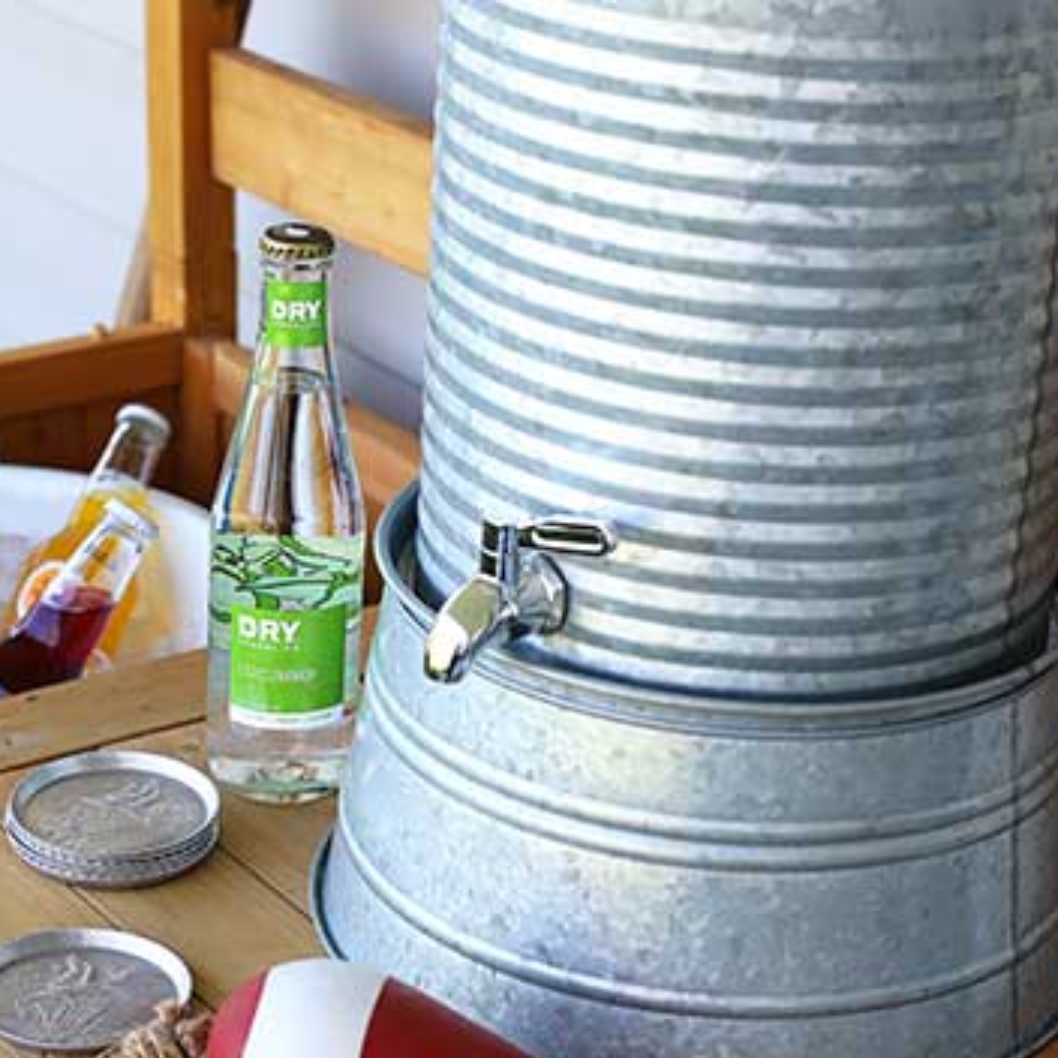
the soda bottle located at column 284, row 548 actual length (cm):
23
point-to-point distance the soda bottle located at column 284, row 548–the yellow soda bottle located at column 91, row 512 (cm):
28
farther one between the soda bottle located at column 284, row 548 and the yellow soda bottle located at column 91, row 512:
yellow soda bottle
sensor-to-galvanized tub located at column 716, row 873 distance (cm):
143
